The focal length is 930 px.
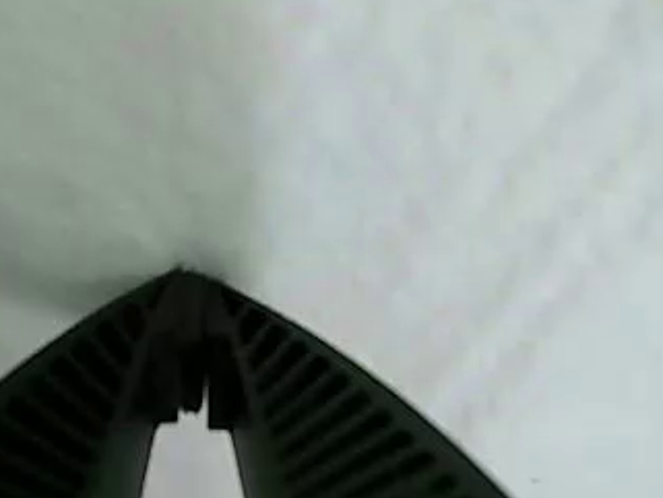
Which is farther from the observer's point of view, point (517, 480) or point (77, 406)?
point (517, 480)

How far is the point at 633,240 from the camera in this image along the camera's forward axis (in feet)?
0.520

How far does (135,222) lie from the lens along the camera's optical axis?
135 millimetres

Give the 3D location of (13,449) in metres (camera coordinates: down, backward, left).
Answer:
(0.021, -0.096, 0.033)

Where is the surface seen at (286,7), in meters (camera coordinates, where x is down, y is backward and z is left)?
(-0.031, -0.120, 0.006)

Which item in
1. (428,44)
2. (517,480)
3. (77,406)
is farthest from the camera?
(517,480)

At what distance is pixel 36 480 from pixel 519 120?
84mm

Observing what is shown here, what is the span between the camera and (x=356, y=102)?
13.1cm

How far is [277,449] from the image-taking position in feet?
0.324

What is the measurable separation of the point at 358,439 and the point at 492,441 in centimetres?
8.7

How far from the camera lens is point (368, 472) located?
97mm

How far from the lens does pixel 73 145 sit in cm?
12.5

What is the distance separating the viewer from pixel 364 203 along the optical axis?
14.2cm

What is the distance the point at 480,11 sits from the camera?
12.7 centimetres

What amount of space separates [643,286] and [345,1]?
78mm

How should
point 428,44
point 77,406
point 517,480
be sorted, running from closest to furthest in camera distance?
point 77,406
point 428,44
point 517,480

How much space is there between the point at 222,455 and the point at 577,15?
93 mm

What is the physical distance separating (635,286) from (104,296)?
3.51 inches

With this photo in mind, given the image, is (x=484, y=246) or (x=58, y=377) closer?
(x=58, y=377)

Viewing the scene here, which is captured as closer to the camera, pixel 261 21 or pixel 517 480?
pixel 261 21

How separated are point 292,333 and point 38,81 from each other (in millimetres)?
47

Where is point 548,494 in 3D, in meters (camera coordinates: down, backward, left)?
(0.049, -0.197, -0.043)

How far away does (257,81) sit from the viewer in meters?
0.125
